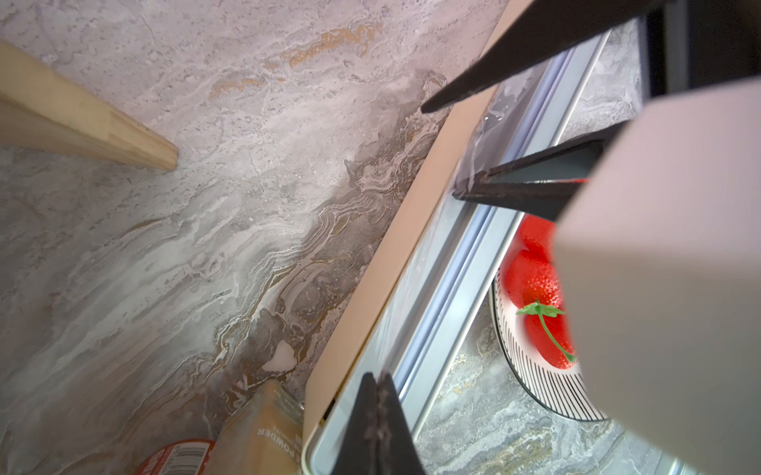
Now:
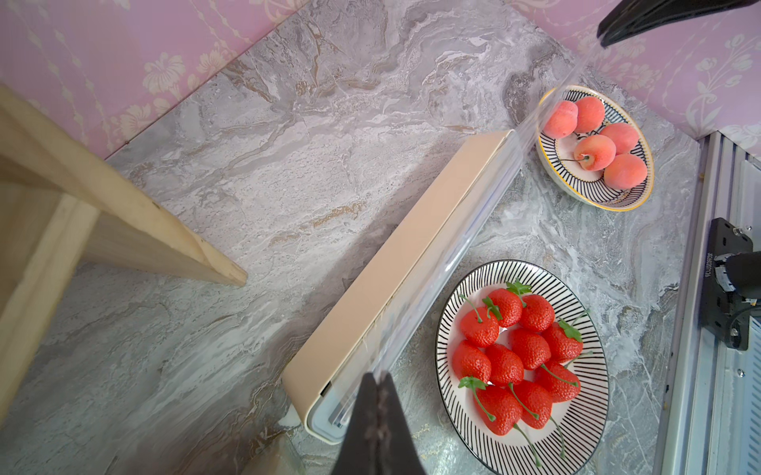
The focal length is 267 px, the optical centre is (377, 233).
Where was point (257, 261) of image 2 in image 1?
[193, 125]
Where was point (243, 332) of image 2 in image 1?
[186, 246]
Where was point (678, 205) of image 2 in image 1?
out of view
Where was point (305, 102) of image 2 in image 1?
out of view
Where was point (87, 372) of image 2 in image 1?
out of view
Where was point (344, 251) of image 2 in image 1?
[346, 114]
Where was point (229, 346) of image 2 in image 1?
[166, 268]
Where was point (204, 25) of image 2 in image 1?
out of view
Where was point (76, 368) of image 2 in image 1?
out of view
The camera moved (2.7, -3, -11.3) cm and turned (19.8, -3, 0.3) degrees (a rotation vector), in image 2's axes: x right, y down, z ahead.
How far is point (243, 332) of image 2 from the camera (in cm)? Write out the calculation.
Same point in image 1: (186, 246)
Lens distortion: small
Corrected for the turn = (186, 246) rotated by (-19.8, 3, -0.3) degrees = (193, 343)
Shift in x = 193 - 243 = -50 px
Pixels from centre = 193 - 377 = -184 px
Depth = (focal length · move right - pixels from centre · move ahead) / shift = (267 · 2.7 - (-184) · (-11.3)) / (-50) = (720.9 - 2079.2) / (-50) = -1358.3 / (-50) = 27.2 cm
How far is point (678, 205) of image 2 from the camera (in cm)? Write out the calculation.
Same point in image 1: out of view, so can't triangulate
Estimated depth ≈ 45.7 cm
